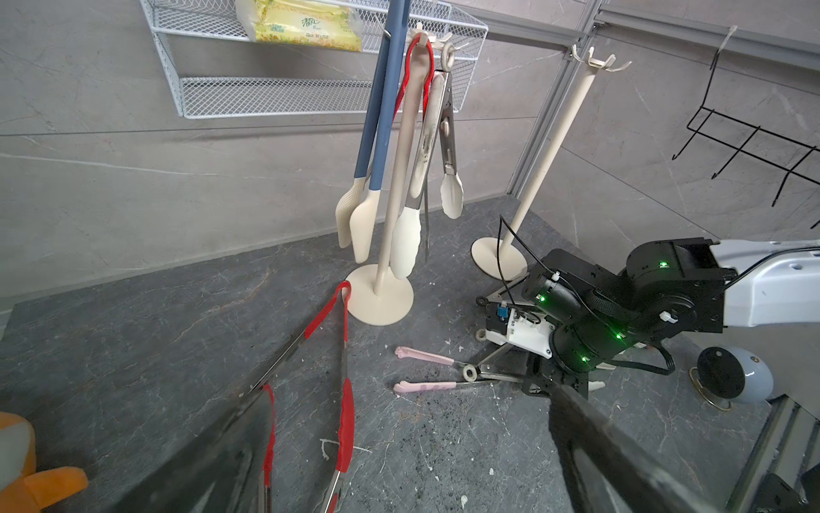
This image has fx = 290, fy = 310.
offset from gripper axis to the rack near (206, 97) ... 26 cm left and 8 cm up
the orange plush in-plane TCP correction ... 34 cm left and 24 cm down
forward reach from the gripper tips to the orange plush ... 10 cm
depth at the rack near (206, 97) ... 37 cm
